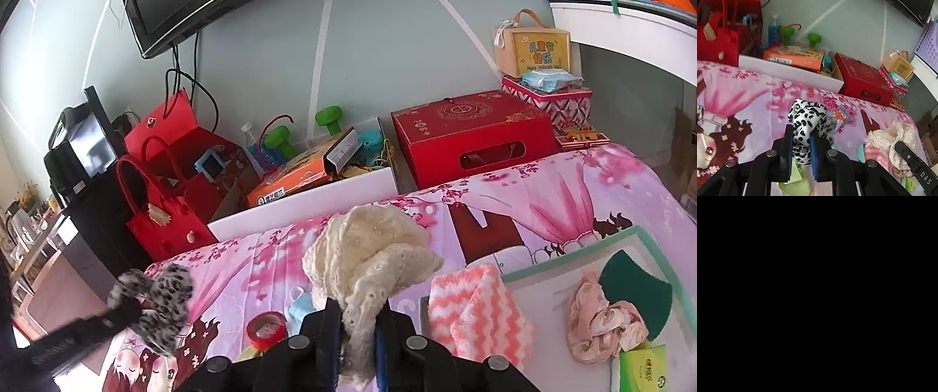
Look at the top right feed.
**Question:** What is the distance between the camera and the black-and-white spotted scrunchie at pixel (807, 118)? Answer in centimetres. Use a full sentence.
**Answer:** The camera is separated from the black-and-white spotted scrunchie at pixel (807, 118) by 11.2 centimetres.

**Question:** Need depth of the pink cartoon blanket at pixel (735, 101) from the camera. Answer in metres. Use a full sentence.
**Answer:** The distance between the lens and the pink cartoon blanket at pixel (735, 101) is 0.299 metres.

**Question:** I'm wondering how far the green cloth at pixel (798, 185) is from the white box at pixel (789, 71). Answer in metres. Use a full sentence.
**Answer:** The real-world distance between the white box at pixel (789, 71) and the green cloth at pixel (798, 185) is approximately 0.365 metres.

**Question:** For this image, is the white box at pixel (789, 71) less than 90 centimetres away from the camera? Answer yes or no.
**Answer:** Yes

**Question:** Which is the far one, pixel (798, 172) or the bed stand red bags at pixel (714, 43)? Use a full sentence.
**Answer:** Of pixel (798, 172) and the bed stand red bags at pixel (714, 43), the more distant from the viewpoint is the bed stand red bags at pixel (714, 43).

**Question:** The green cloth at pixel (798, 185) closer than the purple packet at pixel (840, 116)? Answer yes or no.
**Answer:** Yes

